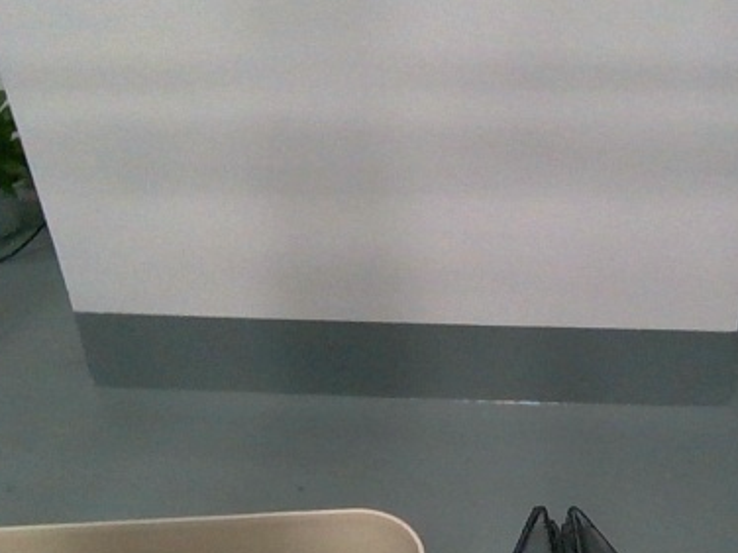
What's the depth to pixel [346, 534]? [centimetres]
About 52.8 centimetres from the camera.

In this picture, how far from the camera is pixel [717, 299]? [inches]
I'd estimate 35.2 inches.

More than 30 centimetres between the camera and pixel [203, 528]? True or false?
True

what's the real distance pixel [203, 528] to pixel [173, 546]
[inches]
Somewhere around 1.0 inches.

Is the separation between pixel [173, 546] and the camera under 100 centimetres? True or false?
True

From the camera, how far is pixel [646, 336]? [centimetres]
Pixel [646, 336] sits about 93.4 centimetres away.

